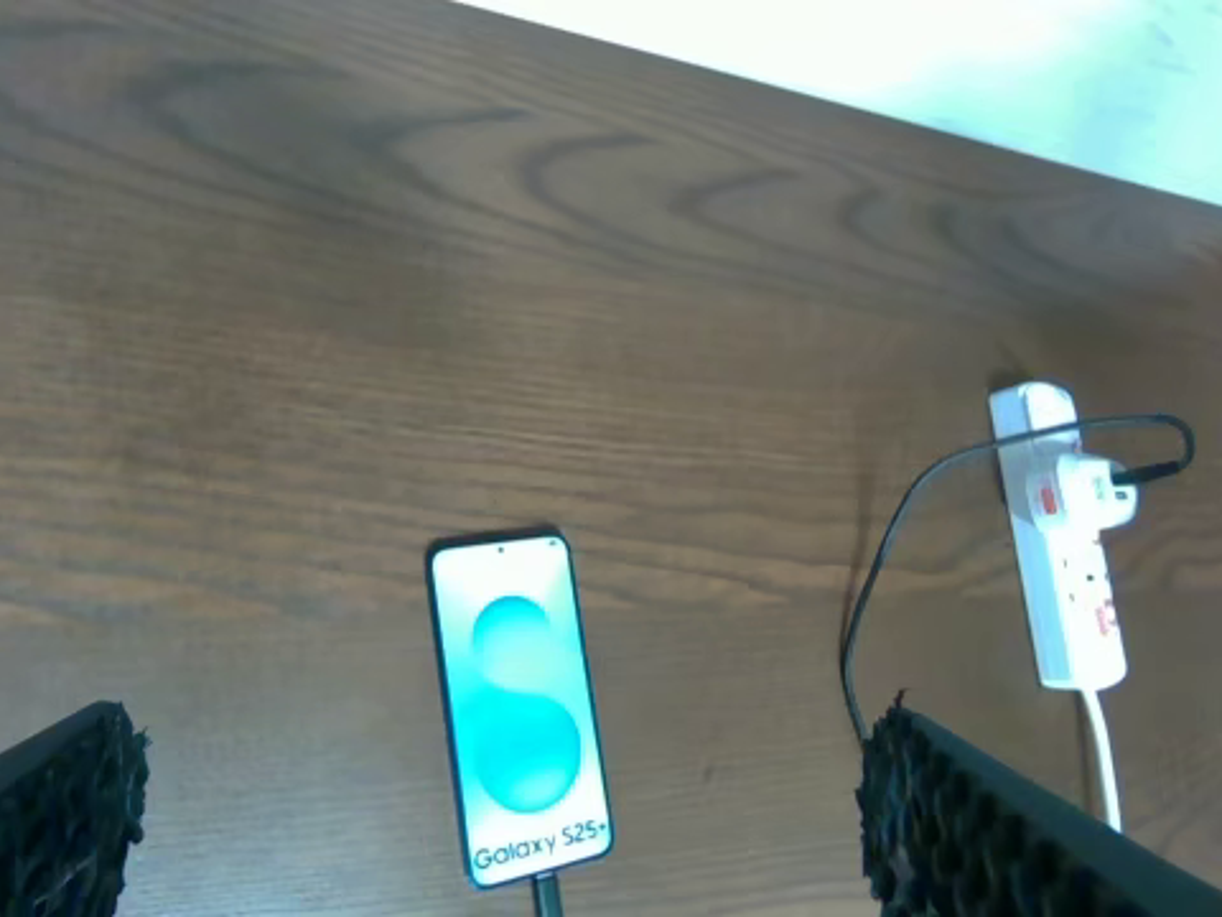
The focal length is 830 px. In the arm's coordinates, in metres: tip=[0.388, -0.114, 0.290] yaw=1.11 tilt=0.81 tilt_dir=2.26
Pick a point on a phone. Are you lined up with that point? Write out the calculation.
Phone: at (518, 689)
Where the gripper would land if lowered straight down: (234, 701)
Offset right in the image: about 0.129 m
Offset up in the image: about 0.007 m
Image right, in the arm's axes = (cos(yaw), sin(yaw)) = (cos(1.11), sin(1.11)) = (0.445, 0.896)
Image up, in the arm's axes = (-sin(yaw), cos(yaw)) = (-0.896, 0.445)
Move = offset right * image right + offset up * image up = 0.129 * (0.445, 0.896) + 0.007 * (-0.896, 0.445) = (0.051, 0.119) m
Goal = tip + move = (0.388, -0.114) + (0.051, 0.119) = (0.439, 0.005) m
Distance to move = sqrt(0.051^2 + 0.119^2) = 0.129 m
Lined up (within 0.02 m)? 0.129 >= 0.02, so no
